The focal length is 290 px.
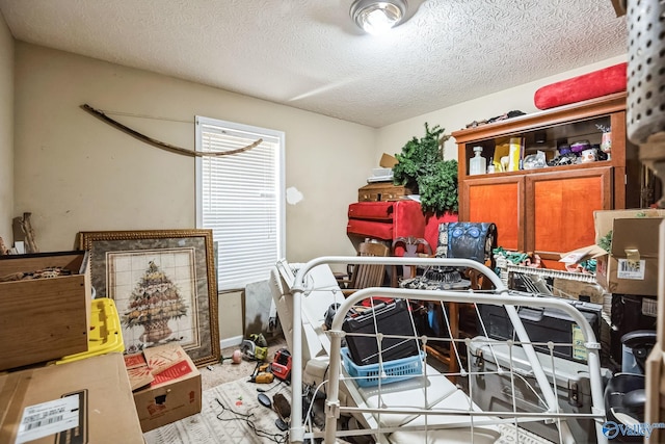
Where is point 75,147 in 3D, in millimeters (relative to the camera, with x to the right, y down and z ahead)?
(-1941, -565, 2213)

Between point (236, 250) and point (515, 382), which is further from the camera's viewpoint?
point (236, 250)

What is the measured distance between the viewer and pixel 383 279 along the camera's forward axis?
306cm

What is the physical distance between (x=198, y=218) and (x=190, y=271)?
0.49 metres

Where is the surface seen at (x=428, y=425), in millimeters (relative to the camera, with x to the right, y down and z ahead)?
(305, 646, 930)

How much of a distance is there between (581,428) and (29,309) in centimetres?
259

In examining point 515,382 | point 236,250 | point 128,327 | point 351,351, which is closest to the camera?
point 351,351

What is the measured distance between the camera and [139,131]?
2.45 metres

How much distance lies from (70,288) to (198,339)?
168cm

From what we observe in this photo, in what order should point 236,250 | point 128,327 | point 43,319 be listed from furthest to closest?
point 236,250 → point 128,327 → point 43,319

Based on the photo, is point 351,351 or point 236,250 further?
point 236,250

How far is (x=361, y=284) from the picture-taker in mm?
3049

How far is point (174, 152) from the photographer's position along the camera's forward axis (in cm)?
261

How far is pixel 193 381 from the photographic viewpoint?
1.86m

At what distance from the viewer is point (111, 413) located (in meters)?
0.77

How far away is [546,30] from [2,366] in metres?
3.10

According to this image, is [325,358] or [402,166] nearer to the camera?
[325,358]

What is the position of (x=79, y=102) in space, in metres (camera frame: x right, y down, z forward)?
(-1.91, -0.90, 2.21)

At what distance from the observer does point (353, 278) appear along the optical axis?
10.2ft

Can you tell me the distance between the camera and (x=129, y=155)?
242 centimetres

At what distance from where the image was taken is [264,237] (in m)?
3.14

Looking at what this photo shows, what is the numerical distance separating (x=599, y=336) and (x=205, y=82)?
343 centimetres

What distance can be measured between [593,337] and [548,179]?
5.01ft
